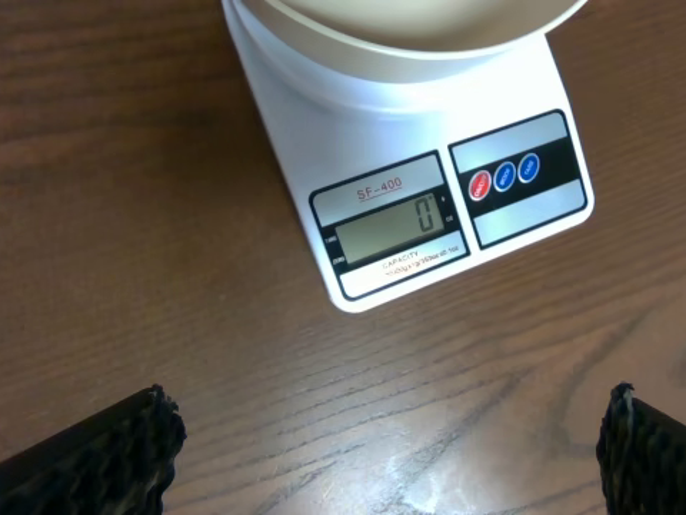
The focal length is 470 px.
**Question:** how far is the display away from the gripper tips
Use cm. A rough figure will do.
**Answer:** About 14 cm.

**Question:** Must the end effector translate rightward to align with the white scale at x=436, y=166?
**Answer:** Yes.

